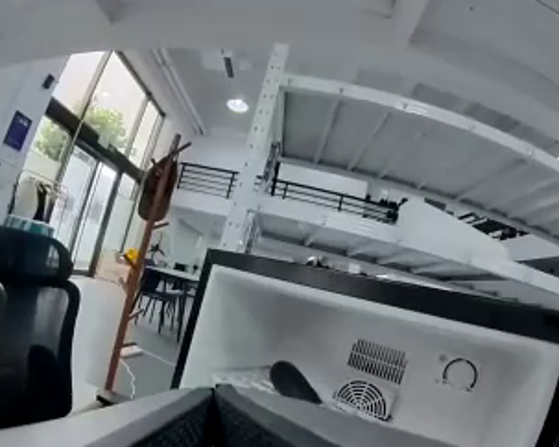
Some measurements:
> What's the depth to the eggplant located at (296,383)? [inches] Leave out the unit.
13.3
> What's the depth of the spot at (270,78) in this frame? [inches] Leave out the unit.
33.4
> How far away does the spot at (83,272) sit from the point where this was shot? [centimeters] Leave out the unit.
437.1
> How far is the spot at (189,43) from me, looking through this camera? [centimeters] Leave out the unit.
161.5
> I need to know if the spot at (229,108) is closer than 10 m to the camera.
yes
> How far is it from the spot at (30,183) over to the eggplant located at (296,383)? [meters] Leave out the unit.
3.951
